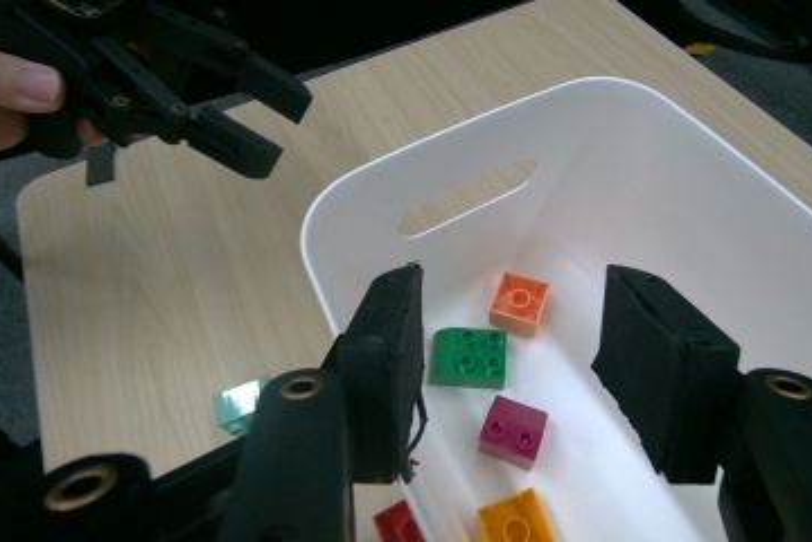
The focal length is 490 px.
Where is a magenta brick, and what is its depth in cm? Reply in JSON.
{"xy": [513, 427], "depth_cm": 26.3}
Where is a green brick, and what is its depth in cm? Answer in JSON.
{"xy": [470, 348], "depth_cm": 29.5}
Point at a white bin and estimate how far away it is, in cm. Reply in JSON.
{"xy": [641, 197], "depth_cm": 26.7}
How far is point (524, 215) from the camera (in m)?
0.301
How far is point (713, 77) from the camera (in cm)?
46.3
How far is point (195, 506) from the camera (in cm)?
6.0
